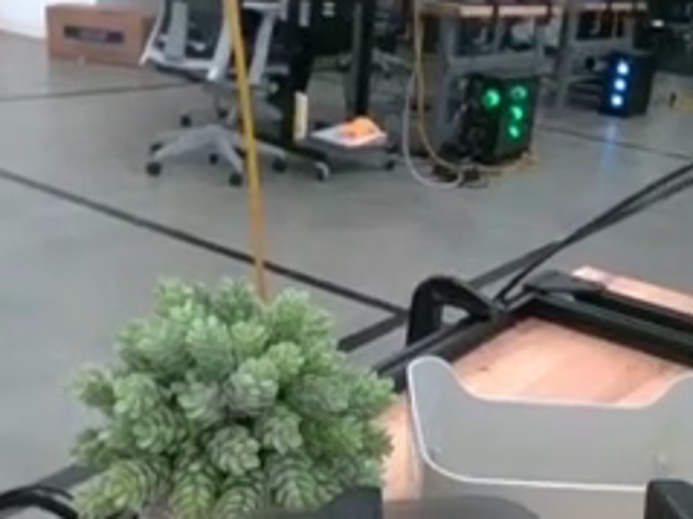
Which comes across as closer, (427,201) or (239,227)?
(239,227)

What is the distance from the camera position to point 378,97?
514.8cm

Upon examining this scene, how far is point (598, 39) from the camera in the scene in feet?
19.300

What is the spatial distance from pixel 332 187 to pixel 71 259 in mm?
1461

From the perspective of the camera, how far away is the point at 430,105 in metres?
5.042

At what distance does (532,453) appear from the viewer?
56.3 centimetres

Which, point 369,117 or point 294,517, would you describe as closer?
point 294,517

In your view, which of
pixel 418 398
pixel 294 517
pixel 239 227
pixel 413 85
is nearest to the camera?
pixel 294 517

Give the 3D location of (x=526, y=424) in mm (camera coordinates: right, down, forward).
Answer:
(110, 100, 558)

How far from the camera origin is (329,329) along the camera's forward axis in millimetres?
463

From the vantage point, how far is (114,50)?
637.6 cm

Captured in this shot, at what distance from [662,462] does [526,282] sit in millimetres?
331

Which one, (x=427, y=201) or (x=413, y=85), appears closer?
(x=427, y=201)

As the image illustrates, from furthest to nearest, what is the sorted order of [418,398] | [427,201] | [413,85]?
1. [413,85]
2. [427,201]
3. [418,398]

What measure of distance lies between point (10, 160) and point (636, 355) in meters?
3.998

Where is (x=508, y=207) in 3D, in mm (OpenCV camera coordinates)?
(747, -233, 4289)

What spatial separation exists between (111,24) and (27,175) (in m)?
2.478

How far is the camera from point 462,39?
5.327m

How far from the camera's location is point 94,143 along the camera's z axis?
15.617 ft

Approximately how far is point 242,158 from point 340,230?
995 millimetres

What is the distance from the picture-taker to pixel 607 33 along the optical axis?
19.229ft

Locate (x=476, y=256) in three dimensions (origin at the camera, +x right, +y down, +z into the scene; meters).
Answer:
(0.513, -0.007, 3.649)

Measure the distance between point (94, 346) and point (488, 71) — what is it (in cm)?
305.7
